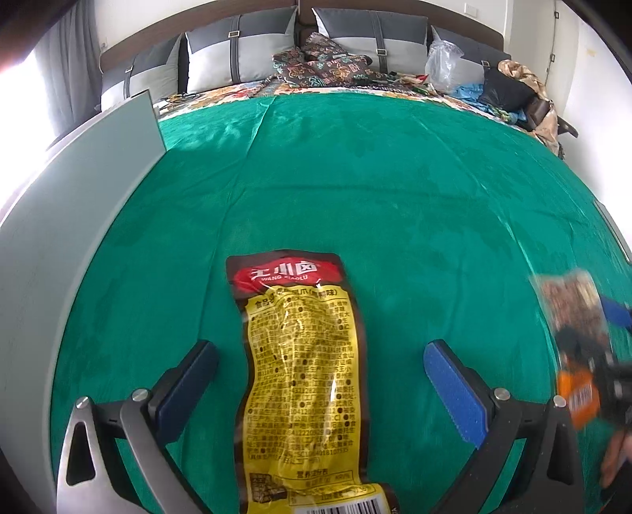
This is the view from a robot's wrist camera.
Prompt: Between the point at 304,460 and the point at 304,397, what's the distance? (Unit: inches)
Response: 1.0 inches.

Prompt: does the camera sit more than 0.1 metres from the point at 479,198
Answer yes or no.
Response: Yes.

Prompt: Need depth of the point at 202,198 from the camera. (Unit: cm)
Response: 18.9 centimetres.

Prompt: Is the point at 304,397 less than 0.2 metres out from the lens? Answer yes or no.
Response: Yes.

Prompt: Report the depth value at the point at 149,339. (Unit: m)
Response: 0.117 metres.

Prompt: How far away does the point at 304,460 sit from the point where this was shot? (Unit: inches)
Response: 2.8 inches.

